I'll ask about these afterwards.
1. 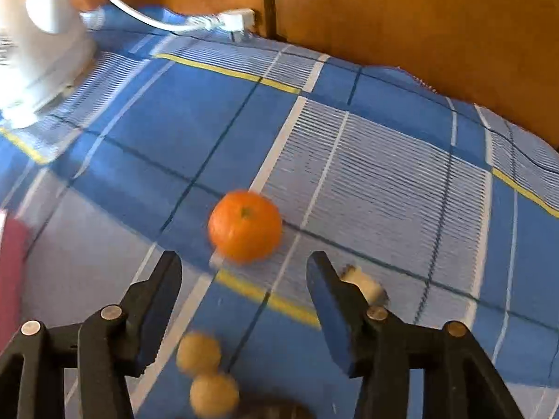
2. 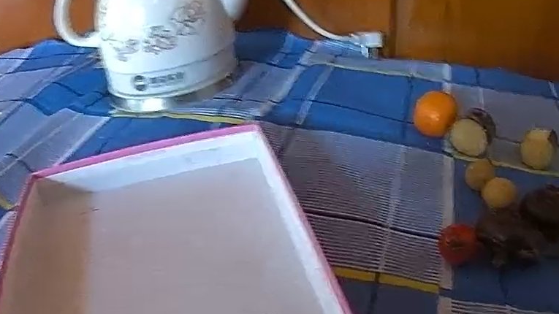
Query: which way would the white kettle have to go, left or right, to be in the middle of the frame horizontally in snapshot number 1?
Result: Right.
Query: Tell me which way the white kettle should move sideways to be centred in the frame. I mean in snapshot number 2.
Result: Right.
